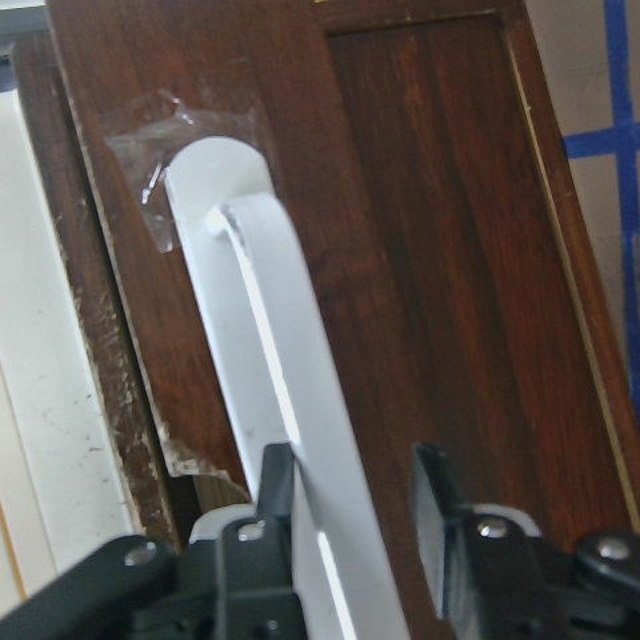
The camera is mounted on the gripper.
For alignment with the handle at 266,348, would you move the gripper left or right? left
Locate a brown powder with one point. I can't find the brown powder in this picture.
